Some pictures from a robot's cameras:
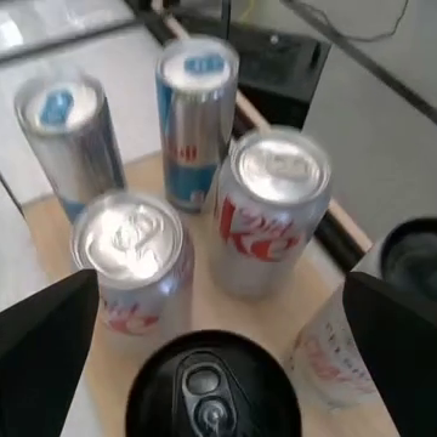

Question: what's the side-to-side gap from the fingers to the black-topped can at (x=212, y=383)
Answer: 0.3 centimeters left.

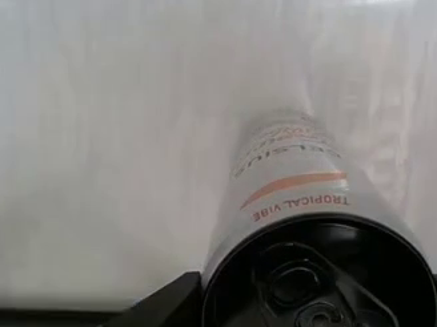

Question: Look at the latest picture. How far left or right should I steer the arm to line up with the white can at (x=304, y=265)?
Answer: 0.5 centimeters left.

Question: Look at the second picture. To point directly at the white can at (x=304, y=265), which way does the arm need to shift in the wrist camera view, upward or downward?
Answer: Up.

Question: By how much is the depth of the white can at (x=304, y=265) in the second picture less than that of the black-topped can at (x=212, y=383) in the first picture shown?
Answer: 3.1 centimeters.

